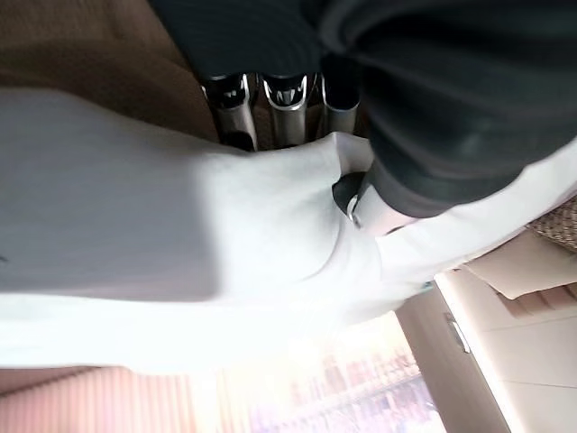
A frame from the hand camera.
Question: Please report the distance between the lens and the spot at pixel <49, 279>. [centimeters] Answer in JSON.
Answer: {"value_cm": 12.3}

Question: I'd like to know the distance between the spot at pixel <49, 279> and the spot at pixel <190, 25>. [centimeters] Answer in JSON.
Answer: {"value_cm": 12.0}

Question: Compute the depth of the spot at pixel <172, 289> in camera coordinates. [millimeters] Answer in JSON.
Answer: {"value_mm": 144}

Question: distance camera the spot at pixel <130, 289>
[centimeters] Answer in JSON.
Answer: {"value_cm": 14.0}

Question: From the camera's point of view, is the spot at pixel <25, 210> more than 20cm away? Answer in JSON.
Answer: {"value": false}

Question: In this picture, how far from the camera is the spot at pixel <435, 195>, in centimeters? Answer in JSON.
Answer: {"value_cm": 8.9}

